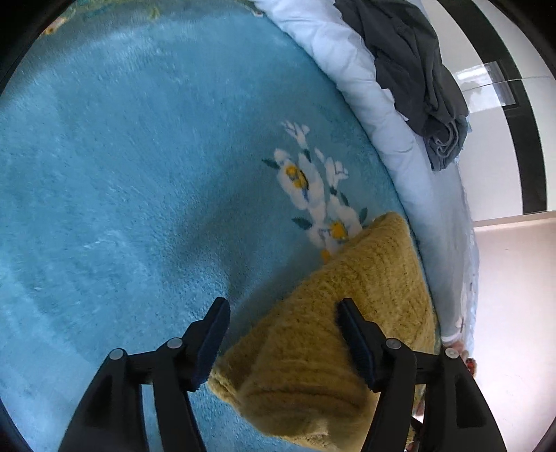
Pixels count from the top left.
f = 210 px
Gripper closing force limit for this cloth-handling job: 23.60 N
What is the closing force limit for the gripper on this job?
23.60 N
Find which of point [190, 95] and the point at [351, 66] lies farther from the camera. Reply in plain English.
The point at [351, 66].
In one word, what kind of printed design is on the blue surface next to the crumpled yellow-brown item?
Flowers
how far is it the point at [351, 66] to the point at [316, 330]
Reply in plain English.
~283 mm
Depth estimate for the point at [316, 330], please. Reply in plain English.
The camera is 99 mm from the point at [316, 330].
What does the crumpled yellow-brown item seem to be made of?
Soft fabric
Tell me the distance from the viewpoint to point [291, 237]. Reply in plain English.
Approximately 165 mm.
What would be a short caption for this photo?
Gripper over a crumpled yellow-brown cloth
